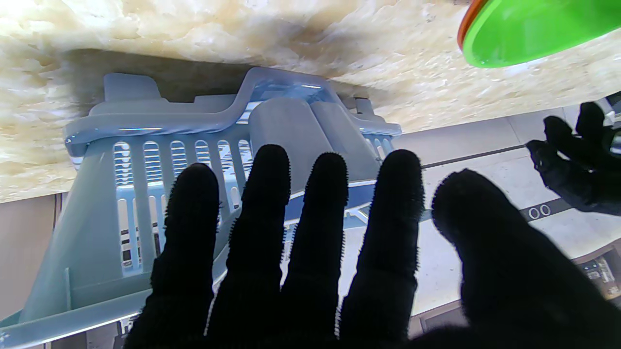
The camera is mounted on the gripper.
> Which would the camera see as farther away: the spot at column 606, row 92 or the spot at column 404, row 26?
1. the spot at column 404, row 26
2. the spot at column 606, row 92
2
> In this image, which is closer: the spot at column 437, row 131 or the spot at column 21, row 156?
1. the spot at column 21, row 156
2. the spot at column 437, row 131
1
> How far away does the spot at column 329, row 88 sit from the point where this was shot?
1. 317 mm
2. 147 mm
1
